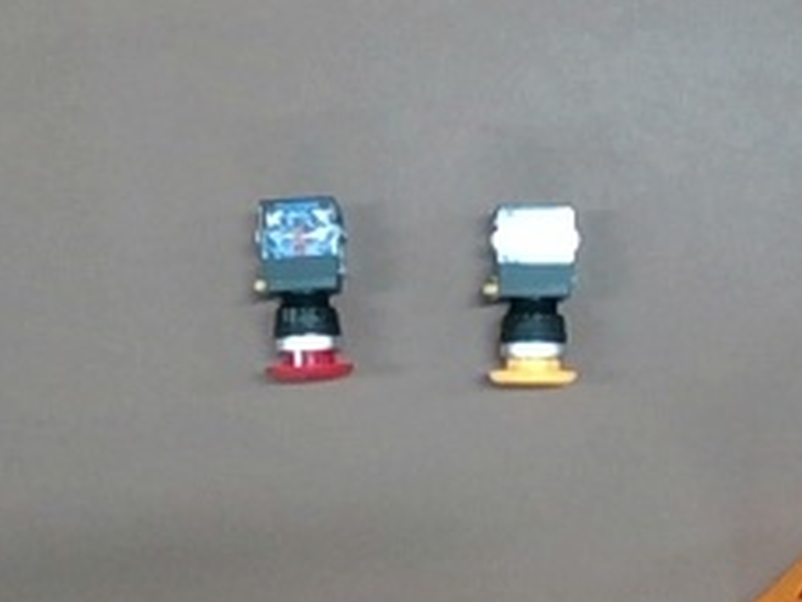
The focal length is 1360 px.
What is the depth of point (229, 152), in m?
0.602
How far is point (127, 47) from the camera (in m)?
0.597
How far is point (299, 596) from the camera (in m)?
0.630
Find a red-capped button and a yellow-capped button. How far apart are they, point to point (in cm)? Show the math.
Red-capped button: pixel (306, 285), depth ≈ 58.1 cm
Yellow-capped button: pixel (541, 285), depth ≈ 57.9 cm
Gap in the image plane ≈ 10.0 cm
Depth gap = 58.1 - 57.9 = 0.2 cm
Total distance = √(gap in the image plane² + depth gap²) = √(10.0² + 0.2²) = 10.0 cm
